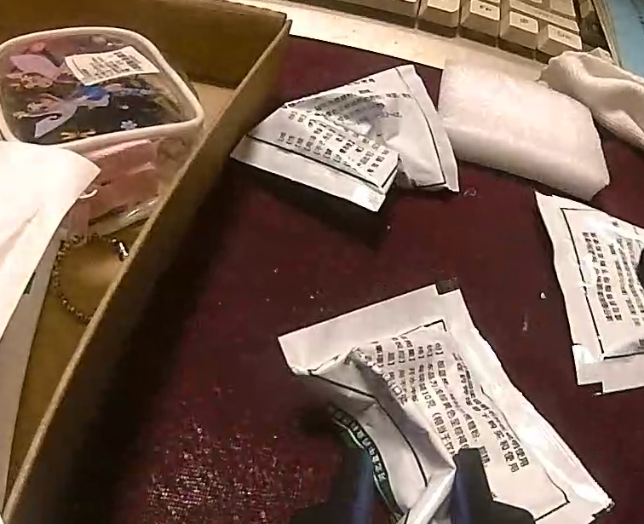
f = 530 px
Can you see whether the point at (x=43, y=429) or the point at (x=269, y=25) is farther from the camera?
A. the point at (x=269, y=25)
B. the point at (x=43, y=429)
Answer: A.
Now determine: the point at (x=281, y=123) or the point at (x=307, y=500), which is farther from the camera?
A. the point at (x=307, y=500)
B. the point at (x=281, y=123)
Answer: B.
Determine whether the point at (x=37, y=249) is located at a distance greater than 4.9 cm from the camera.
A. No
B. Yes
Answer: B.
If I drew a straight line from the point at (x=43, y=429) to the point at (x=307, y=500), how long would it be?
A. 4.5 cm
B. 3.0 cm
C. 6.7 cm
Answer: C.
Distance between the point at (x=281, y=123) and the point at (x=269, y=25) please
A. 5.2 cm
B. 2.5 cm
Answer: A.
The point at (x=605, y=27) — depth?
A. 15.7 cm
B. 27.5 cm
Answer: B.
does the point at (x=259, y=510) exceed 6.3 cm in distance from the camera
A. No
B. Yes
Answer: B.
What is the Euclidean distance between the point at (x=37, y=249) and the point at (x=259, y=510)?
A. 2.0 cm
B. 16.5 cm
C. 4.1 cm
D. 8.2 cm
Answer: D.
